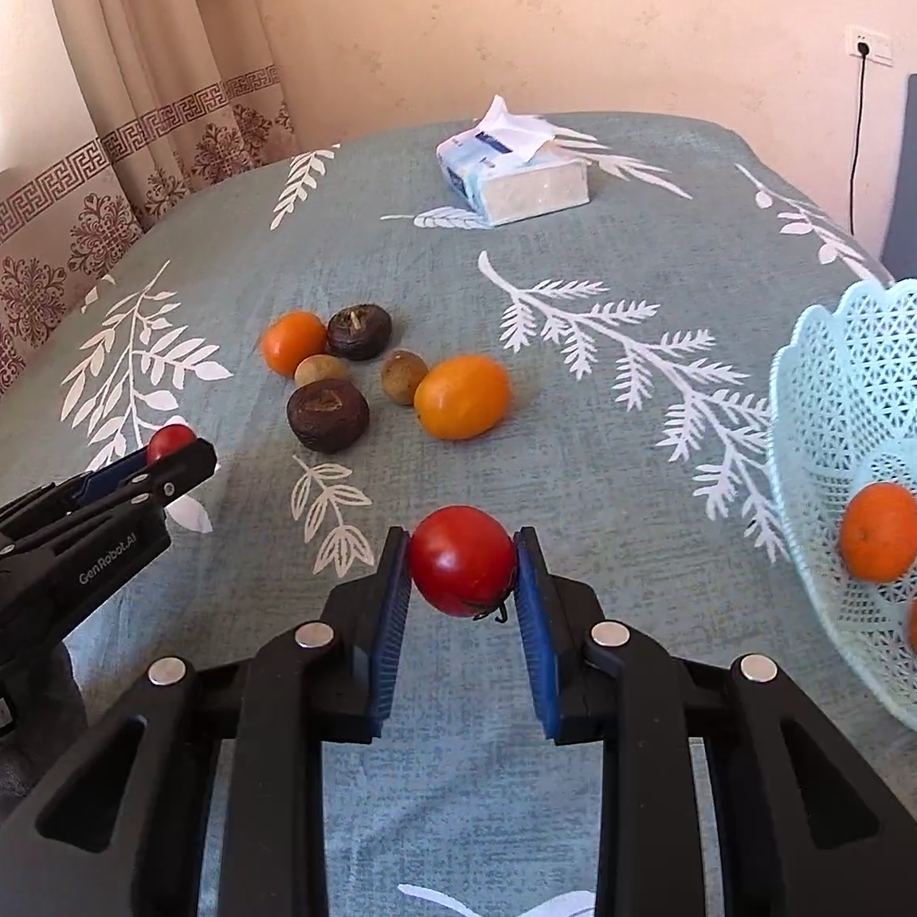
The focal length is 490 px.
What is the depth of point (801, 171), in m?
0.954
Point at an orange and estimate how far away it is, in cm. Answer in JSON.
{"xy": [868, 537], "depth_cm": 12.8}
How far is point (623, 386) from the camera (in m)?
0.236
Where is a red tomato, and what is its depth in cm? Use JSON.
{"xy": [460, 551], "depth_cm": 10.6}
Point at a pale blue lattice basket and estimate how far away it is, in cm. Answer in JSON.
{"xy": [868, 414], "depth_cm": 17.6}
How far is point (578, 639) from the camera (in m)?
0.077
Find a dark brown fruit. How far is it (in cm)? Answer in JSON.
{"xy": [327, 414], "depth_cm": 23.4}
